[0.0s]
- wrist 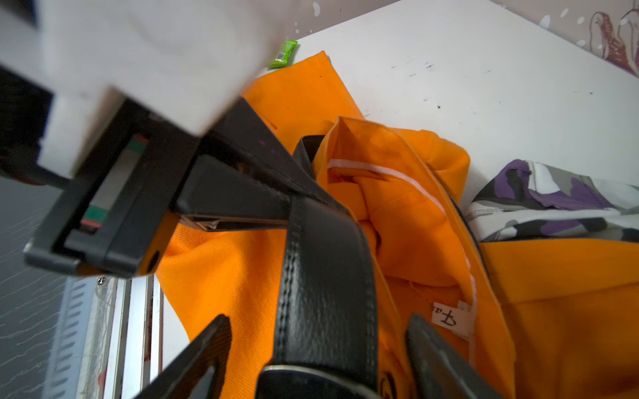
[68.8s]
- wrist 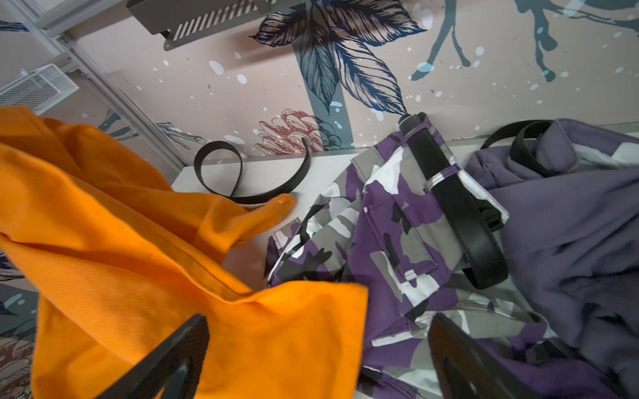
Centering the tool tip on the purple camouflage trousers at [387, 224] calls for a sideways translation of 11.2 cm to the right.
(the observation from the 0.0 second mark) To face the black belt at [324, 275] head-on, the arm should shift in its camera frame up.
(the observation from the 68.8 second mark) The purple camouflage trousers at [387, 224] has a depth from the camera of 36.9 cm.
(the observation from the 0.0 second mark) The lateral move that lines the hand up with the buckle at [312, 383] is 0.2 cm to the left.
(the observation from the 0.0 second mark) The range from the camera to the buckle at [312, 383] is 6.4 cm.
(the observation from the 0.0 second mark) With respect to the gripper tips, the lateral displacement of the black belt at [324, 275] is 0.2 cm to the right.
